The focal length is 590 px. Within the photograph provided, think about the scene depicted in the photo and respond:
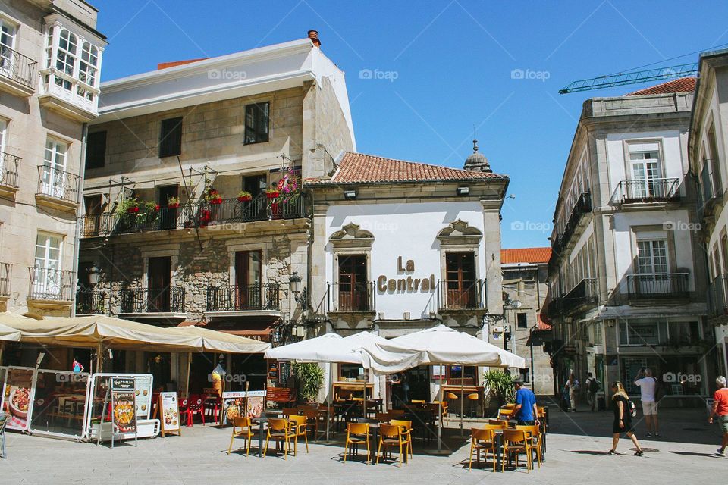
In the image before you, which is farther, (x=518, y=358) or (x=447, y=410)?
(x=447, y=410)

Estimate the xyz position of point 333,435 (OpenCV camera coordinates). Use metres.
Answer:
(-0.71, 4.47, 13.72)

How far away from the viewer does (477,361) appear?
35.8 ft

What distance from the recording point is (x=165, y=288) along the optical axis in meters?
21.6

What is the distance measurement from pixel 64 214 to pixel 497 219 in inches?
545

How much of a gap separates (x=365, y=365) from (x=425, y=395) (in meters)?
8.58

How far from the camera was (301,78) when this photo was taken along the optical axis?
825 inches

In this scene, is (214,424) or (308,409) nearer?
(308,409)

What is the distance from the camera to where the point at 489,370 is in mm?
18375

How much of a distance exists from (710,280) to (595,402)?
232 inches

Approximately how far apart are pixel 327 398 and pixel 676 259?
1365cm

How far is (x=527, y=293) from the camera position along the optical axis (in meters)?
45.9

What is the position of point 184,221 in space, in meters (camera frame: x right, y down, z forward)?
(-6.59, -0.77, 21.75)

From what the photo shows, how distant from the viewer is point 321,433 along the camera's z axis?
13.7m

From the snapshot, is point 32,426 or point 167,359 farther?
point 167,359

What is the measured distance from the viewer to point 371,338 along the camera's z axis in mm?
13648

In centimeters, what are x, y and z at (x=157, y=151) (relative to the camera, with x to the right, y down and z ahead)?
(-810, -355, 2322)

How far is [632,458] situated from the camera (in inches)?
430

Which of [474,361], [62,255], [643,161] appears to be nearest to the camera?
[474,361]

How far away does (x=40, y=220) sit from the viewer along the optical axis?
1786 cm

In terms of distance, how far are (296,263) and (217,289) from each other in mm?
2998

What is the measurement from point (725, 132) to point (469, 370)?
32.0ft

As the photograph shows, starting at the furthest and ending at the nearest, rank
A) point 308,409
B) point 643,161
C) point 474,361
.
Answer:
point 643,161 → point 308,409 → point 474,361
